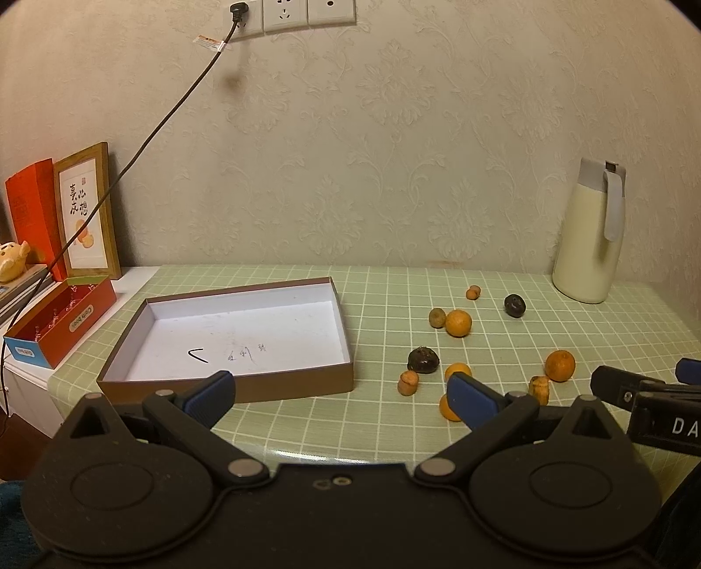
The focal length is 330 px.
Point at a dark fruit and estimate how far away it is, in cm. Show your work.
Pixel: (424, 360)
Opposite edges: (408, 355), (438, 365)
Apparent size = sqrt((438 - 408)^2 + (365 - 355)^2) = 32 px
True size: about 4.0 cm
Distance = focal length * true size / apparent size = 330 * 4.0 / 32 = 41.2 cm
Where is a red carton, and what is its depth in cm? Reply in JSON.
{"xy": [64, 327], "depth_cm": 42.3}
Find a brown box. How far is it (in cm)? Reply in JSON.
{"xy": [278, 336], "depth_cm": 46.8}
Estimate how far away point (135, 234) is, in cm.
71.2
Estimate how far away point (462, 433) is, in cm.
30.9
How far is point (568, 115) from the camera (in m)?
0.459
